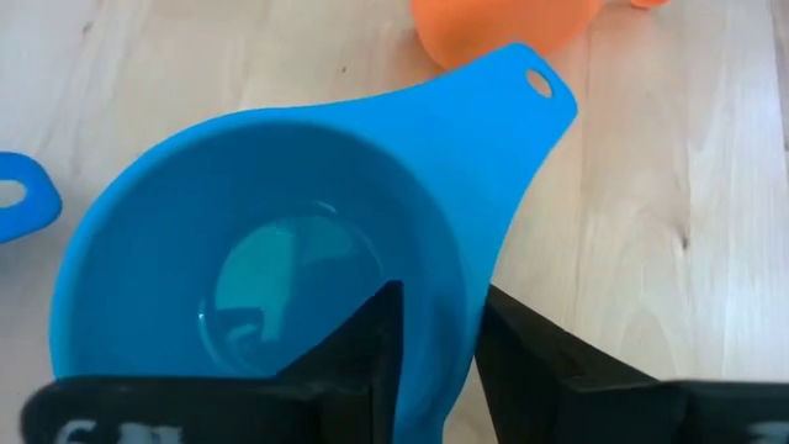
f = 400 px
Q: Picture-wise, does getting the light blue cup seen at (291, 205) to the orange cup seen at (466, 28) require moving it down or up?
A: up
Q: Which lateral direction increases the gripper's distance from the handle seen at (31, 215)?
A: right
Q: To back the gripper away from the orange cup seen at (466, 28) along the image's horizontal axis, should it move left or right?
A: left
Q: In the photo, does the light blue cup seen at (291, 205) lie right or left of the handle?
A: right
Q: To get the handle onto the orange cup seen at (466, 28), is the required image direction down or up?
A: up
